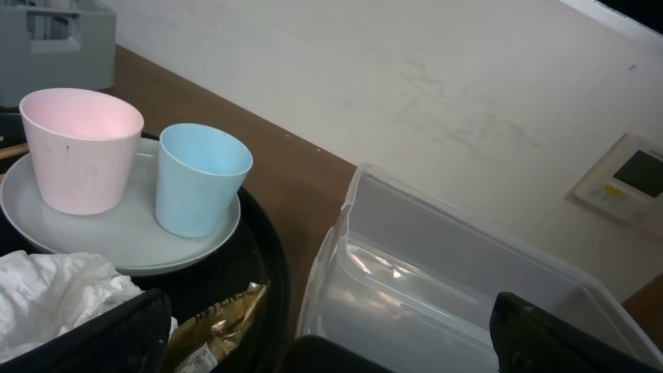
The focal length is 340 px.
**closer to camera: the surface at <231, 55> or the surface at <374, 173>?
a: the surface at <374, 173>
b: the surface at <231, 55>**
a

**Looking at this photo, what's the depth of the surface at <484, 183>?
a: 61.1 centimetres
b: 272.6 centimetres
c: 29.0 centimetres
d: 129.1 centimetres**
a

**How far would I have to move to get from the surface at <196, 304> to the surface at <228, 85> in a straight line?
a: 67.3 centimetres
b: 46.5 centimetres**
b

